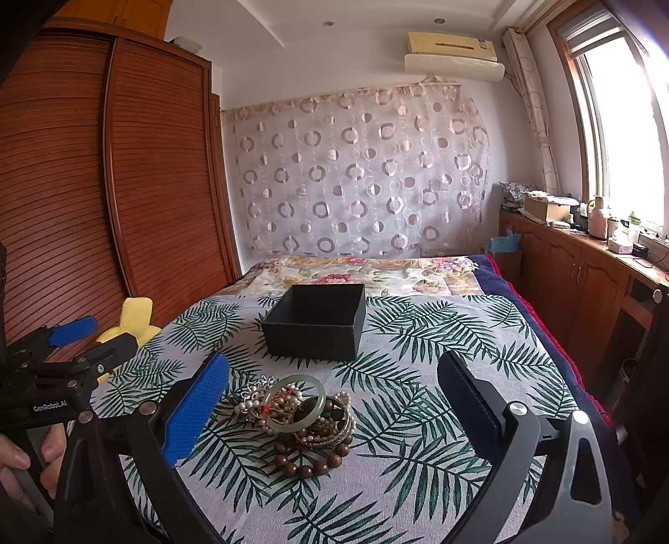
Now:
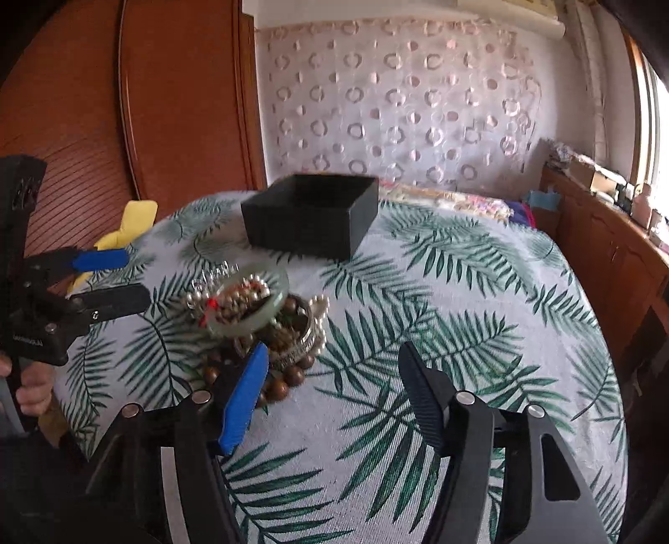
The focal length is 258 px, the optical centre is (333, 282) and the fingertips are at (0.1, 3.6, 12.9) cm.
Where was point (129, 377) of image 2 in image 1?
[201, 472]
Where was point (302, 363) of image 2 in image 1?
[345, 440]
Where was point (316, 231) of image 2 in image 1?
[327, 342]
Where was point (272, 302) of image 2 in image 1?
[317, 405]
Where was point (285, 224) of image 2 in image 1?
[301, 338]
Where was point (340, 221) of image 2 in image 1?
[346, 335]
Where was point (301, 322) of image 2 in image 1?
[338, 414]
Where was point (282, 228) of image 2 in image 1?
[298, 341]
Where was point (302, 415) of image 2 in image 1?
[353, 472]
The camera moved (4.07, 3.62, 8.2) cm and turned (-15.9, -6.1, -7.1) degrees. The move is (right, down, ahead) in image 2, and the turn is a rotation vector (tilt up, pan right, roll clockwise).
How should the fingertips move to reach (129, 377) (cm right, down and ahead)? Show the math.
Same point in image 1: (201, 472)
Lens distortion: too large to triangulate
Depth: about 15.1 cm
Right of the camera: about -16.7 cm
Down from the camera: about 7.8 cm
Offset = (right, down, depth) - fingertips = (-16.7, 7.8, 15.1) - (0.1, 3.6, 12.9) = (-16.8, 4.2, 2.2) cm
If I closed now, would that point be between the fingertips? no
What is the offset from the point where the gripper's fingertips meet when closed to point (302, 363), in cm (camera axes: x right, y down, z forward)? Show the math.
Same point in image 1: (345, 440)
Lens distortion: noticeable, but triangulation still works here
Corrected for the turn = (345, 440) rotated by (15.9, 6.1, 7.1) degrees = (356, 357)
Parallax in x = 356 - 302 = 54 px
Pixels from centre = 356 - 333 = 23 px
Depth = (focal length * move right - pixels from centre * move ahead) / parallax = (258 * 4.07 - 23 * 8.2) / 54 = (1050.06 - 188.6) / 54 = 861.46 / 54 = 16.0 cm
Right of the camera: about -2.0 cm
Down from the camera: about 5.2 cm
Offset = (right, down, depth) - fingertips = (-2.0, 5.2, 16.0) - (0.1, 3.6, 12.9) = (-2.1, 1.6, 3.1) cm
If I closed now, would that point be between the fingertips? no
